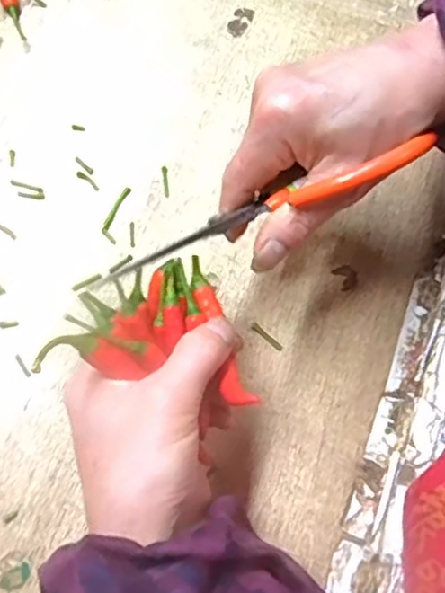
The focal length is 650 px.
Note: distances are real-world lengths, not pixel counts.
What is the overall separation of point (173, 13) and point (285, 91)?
20.5cm

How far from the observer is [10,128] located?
406 millimetres

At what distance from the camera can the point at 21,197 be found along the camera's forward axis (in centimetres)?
39.5

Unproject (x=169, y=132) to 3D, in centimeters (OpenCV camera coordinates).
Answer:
(-3.5, -10.8, 41.8)

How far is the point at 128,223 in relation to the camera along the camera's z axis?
1.294 feet

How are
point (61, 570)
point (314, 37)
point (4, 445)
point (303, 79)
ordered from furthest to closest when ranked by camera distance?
1. point (314, 37)
2. point (4, 445)
3. point (303, 79)
4. point (61, 570)

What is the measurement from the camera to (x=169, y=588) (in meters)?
0.248

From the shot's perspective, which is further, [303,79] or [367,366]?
[367,366]

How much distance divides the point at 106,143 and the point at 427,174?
0.678ft

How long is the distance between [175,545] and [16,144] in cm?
27.0

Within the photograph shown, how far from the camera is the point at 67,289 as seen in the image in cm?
38.1

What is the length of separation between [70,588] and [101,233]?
0.672 feet

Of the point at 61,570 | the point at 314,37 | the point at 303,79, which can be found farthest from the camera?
the point at 314,37

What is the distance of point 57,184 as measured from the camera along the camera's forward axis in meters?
0.399

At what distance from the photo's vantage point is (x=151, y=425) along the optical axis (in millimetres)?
272

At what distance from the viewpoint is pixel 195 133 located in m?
0.420

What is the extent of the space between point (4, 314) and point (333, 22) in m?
0.298

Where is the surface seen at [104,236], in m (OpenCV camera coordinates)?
(-0.072, -0.037, 0.391)

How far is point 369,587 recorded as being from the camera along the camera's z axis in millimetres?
341

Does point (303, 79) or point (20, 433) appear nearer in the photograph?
point (303, 79)

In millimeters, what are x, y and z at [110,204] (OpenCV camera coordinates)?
(-70, -57, 397)

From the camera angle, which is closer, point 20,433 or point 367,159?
point 367,159

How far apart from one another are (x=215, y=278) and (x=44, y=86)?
17.6cm
